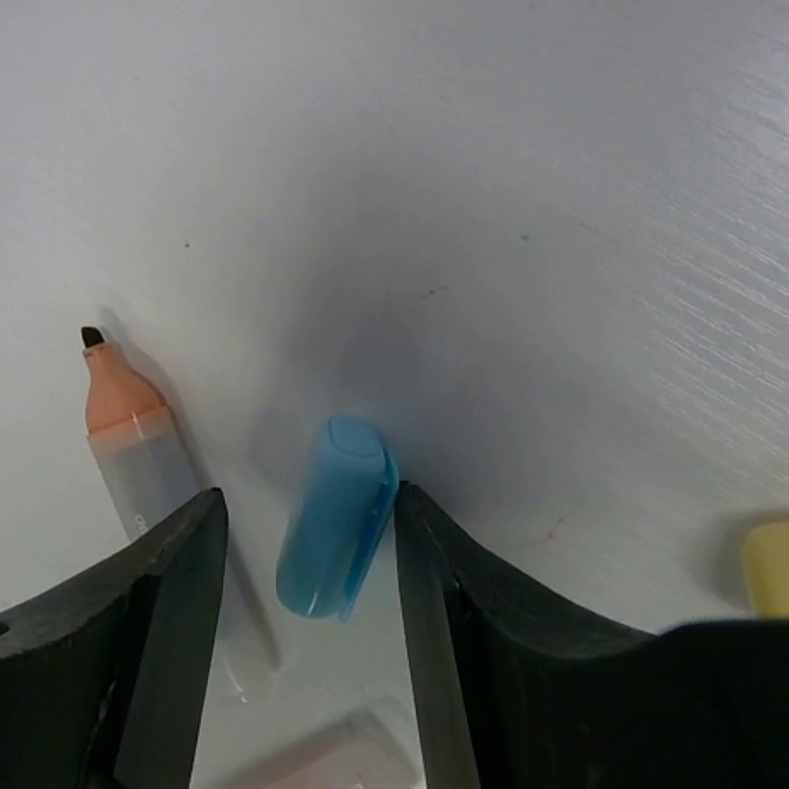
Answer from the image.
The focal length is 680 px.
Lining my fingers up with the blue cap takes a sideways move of 6 mm to the right.
